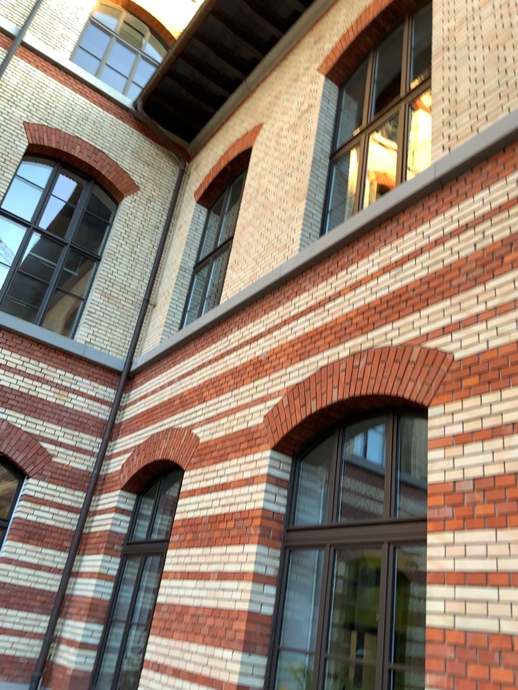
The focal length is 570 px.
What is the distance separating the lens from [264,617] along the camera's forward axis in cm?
443

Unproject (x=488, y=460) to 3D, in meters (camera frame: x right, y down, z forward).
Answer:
(1.28, 0.69, 3.19)

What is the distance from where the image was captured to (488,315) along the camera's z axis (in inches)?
143

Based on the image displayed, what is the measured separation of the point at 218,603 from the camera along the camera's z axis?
4.68 m

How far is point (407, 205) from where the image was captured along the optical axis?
4.81 m

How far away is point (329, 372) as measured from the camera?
4797 mm

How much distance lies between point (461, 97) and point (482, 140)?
0.60 m

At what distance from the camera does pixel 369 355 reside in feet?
14.6

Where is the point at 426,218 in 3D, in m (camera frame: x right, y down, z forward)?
(1.33, -0.95, 4.53)

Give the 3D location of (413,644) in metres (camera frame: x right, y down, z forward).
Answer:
(0.98, 1.94, 3.63)

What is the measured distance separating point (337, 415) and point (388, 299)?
1011 mm

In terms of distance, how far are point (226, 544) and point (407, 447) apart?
1844 millimetres

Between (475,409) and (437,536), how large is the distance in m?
0.77

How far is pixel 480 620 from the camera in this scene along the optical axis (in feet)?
9.37

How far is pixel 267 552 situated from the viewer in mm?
4625

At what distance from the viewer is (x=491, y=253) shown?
3777mm
